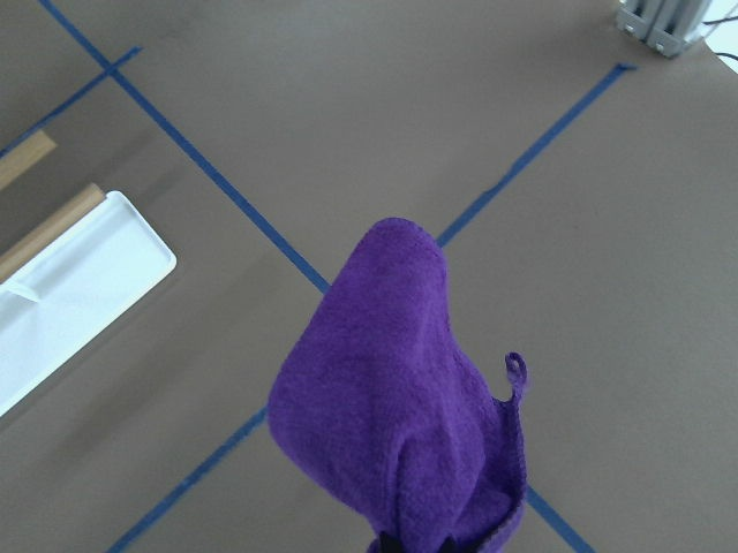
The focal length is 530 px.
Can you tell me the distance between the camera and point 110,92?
0.571 m

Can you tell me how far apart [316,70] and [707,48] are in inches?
14.66

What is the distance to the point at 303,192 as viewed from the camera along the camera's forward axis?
496 millimetres

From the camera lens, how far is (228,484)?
412mm

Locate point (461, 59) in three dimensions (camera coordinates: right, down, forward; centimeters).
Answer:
(9.0, -21.3, 52.7)

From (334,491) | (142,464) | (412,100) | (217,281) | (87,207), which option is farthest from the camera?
(412,100)

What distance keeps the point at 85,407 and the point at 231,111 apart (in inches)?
12.17

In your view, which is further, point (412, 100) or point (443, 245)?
point (412, 100)

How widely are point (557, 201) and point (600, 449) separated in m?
0.205

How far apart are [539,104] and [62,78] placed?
0.508 m

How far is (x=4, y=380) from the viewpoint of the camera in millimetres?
467

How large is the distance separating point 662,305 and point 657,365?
0.159ft

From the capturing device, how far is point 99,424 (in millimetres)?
442

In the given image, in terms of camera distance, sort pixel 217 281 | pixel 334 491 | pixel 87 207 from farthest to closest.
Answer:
1. pixel 217 281
2. pixel 87 207
3. pixel 334 491

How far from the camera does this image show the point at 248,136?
1.730 feet

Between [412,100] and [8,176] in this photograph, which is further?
[412,100]

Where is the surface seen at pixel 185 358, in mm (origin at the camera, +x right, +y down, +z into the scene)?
(-158, 72, 453)

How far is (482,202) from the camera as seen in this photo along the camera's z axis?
0.470 meters

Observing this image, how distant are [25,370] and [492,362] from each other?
1.322 feet

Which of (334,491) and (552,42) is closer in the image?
(334,491)

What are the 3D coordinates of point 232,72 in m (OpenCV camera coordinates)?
(-0.145, -0.213, 0.559)

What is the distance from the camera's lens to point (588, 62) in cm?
50.6

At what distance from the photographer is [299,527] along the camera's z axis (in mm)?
395
